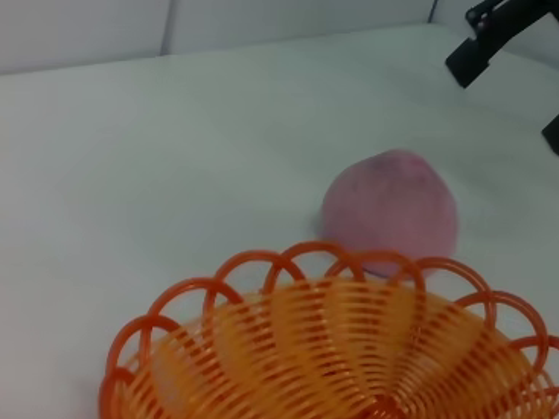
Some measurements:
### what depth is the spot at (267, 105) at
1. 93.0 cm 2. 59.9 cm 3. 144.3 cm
2

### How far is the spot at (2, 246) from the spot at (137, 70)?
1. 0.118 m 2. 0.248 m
2

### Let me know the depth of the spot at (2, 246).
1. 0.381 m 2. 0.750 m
1

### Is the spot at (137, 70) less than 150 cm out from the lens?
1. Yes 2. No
1

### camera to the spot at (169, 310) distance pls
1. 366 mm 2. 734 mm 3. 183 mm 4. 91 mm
1

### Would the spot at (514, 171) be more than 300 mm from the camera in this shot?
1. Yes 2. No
1

